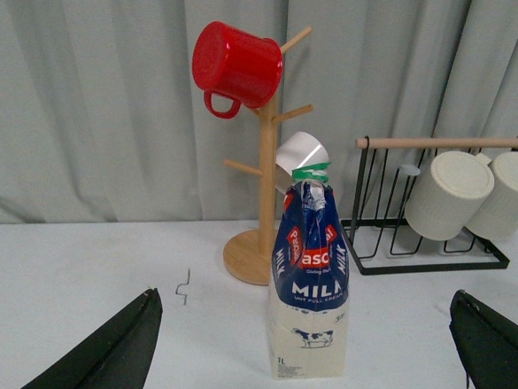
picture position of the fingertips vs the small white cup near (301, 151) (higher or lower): lower
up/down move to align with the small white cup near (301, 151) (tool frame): 87 millimeters down
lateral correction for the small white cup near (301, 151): right
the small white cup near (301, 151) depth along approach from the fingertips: 370 millimeters
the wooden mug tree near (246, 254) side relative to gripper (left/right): left
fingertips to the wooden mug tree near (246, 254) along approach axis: 344 millimeters
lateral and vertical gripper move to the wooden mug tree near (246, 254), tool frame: 39 millimeters to the left; 235 millimeters down
